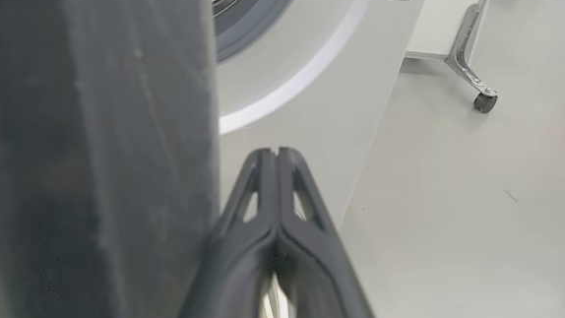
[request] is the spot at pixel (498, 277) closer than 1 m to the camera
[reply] yes
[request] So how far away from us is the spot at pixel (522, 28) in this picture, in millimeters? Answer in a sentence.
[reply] The z-distance from the camera to the spot at pixel (522, 28) is 1873 mm.
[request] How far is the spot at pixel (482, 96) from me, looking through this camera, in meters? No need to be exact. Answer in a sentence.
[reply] From where the picture was taken, the spot at pixel (482, 96) is about 1.21 m away.
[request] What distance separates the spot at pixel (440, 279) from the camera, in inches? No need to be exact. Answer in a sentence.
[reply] The range from the camera to the spot at pixel (440, 279) is 30 in.
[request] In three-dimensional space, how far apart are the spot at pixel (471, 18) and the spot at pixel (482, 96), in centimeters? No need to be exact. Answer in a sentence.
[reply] As the crow flies, the spot at pixel (471, 18) to the spot at pixel (482, 96) is 22 cm.
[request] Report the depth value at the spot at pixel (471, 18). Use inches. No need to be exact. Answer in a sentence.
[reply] The camera is separated from the spot at pixel (471, 18) by 50 in.
